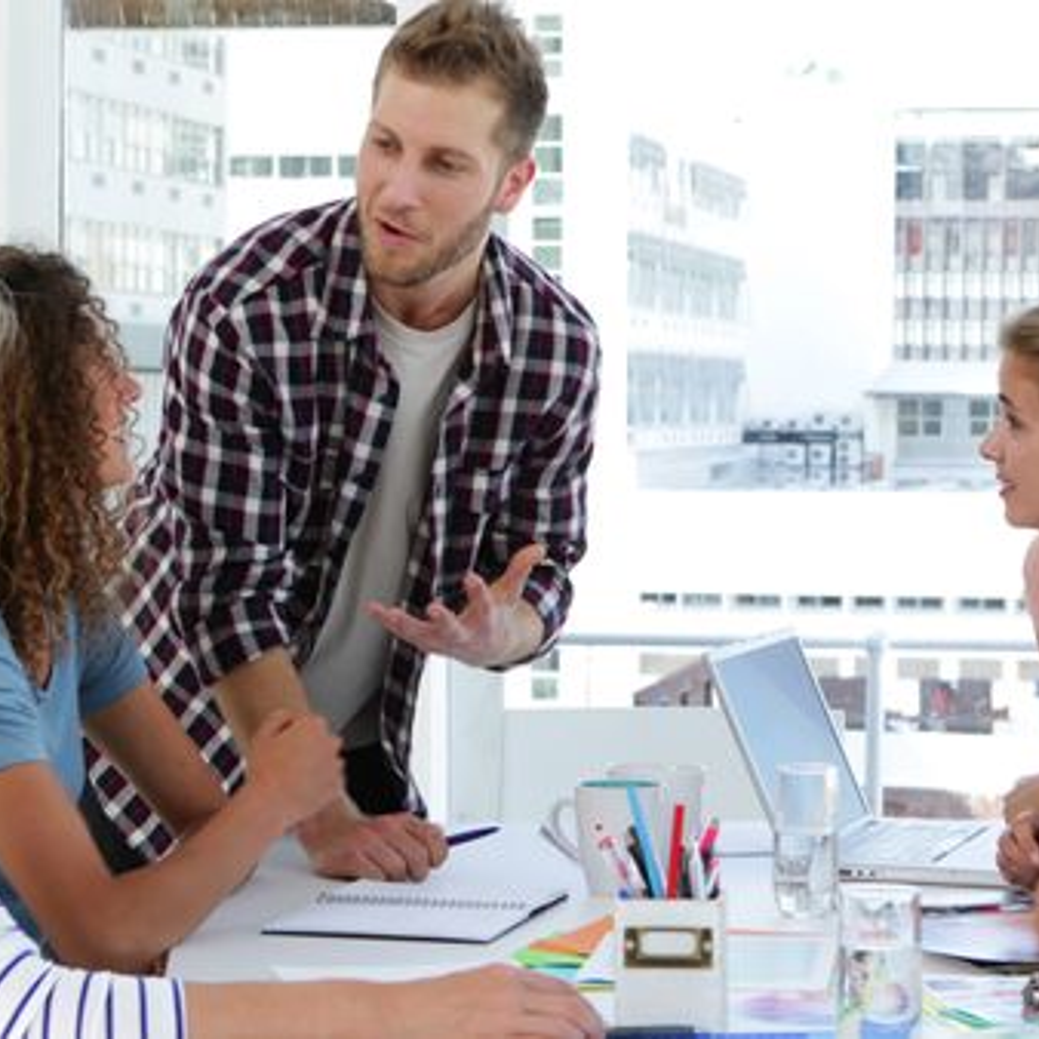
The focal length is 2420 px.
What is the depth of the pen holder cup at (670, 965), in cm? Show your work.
Opposite edges: (670, 900), (670, 1028)
Physical size parallel to the image plane ~ 9.9 cm
Size in the image = 1028 - 900 = 128 px
Depth = focal length * physical size / size in the image = 2420 * 9.9 / 128 = 187.2 cm
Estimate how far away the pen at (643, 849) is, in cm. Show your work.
Opposite edges: (635, 786), (657, 898)
Physical size parallel to the image plane ~ 9.2 cm
Size in the image = sqrt((657 - 635)**2 + (898 - 786)**2) = 114 px
Depth = focal length * physical size / size in the image = 2420 * 9.2 / 114 = 195.3 cm
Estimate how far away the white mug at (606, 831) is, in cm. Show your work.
Opposite edges: (604, 776), (604, 898)
Physical size parallel to the image plane ~ 12.1 cm
Size in the image = 898 - 776 = 122 px
Depth = focal length * physical size / size in the image = 2420 * 12.1 / 122 = 240.0 cm
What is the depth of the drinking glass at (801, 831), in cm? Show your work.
Opposite edges: (805, 762), (805, 919)
Physical size parallel to the image plane ~ 15.5 cm
Size in the image = 919 - 762 = 157 px
Depth = focal length * physical size / size in the image = 2420 * 15.5 / 157 = 238.9 cm
